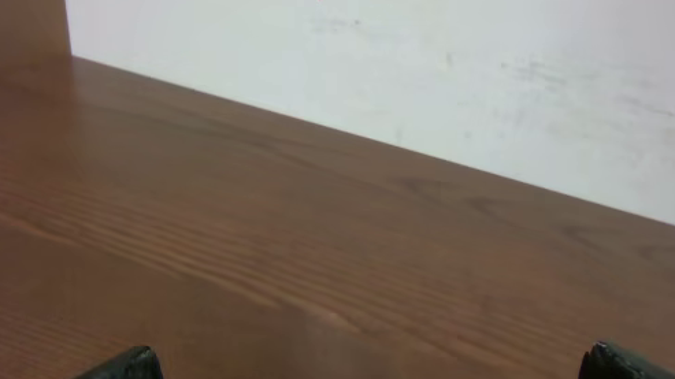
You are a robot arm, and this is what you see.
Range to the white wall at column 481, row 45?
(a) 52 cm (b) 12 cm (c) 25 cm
a

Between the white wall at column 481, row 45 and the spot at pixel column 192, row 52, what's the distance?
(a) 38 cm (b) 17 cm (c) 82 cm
a

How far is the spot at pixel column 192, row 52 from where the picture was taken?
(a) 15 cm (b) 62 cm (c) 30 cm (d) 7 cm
b

